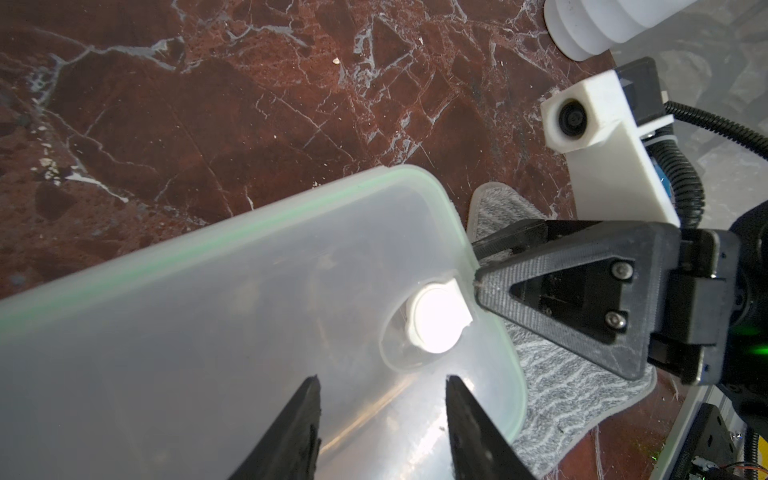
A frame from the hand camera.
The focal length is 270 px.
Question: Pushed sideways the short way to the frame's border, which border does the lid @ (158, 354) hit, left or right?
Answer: Left

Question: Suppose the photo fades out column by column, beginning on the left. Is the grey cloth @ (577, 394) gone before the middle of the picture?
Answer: No

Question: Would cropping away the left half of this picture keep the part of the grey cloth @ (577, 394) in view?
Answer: Yes

